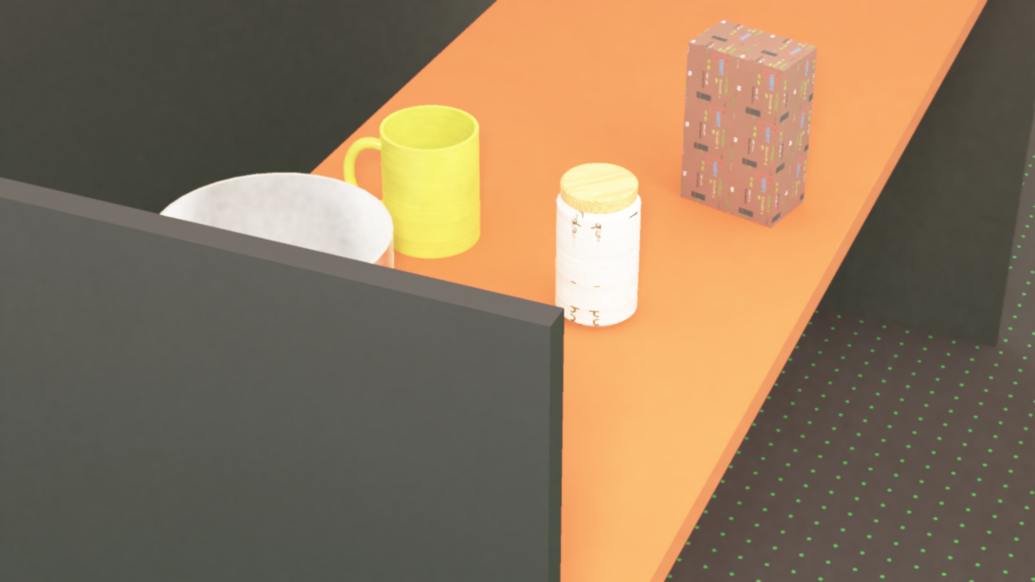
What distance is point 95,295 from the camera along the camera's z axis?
1158mm

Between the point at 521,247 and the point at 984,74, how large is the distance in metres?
1.386

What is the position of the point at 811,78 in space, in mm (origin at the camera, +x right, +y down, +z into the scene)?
(270, -195, 1776)

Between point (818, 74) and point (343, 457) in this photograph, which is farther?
point (818, 74)

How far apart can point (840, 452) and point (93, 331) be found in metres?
1.919

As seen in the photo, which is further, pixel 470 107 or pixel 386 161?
pixel 470 107

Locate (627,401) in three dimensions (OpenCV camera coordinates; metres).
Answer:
(0.089, 0.090, 1.576)

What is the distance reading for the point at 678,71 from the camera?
6.869 ft

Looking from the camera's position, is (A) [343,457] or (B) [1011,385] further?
(B) [1011,385]

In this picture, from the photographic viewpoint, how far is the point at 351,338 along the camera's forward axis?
1.092 metres

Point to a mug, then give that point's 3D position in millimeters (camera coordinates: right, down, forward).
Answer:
(428, 179), at (-80, -100, 1722)

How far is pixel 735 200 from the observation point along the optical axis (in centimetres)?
182.1

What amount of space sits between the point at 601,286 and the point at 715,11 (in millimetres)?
685

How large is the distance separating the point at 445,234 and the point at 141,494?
0.580 meters

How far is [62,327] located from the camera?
1.184 metres

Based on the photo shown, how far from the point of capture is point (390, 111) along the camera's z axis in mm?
2015

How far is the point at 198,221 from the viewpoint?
64.96 inches

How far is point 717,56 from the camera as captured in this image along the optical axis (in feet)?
5.775
